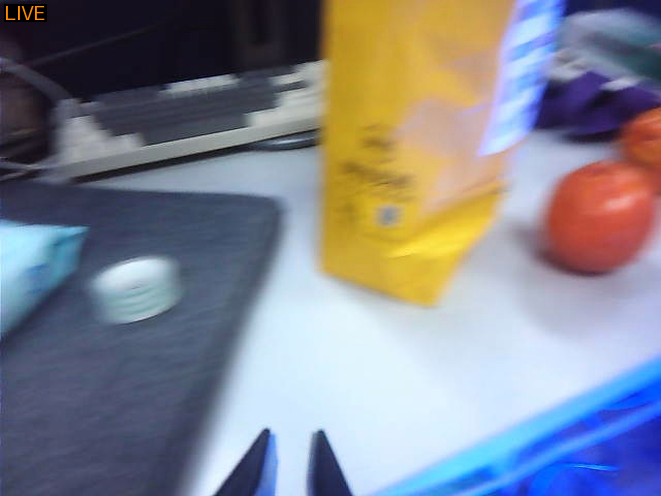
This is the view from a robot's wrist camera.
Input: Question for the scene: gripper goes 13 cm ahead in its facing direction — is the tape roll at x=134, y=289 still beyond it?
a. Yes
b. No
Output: a.
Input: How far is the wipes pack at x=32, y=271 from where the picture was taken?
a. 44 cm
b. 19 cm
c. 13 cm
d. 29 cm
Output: d.
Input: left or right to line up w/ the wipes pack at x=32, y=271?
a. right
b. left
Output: b.
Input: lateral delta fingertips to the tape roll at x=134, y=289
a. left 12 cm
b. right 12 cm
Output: a.
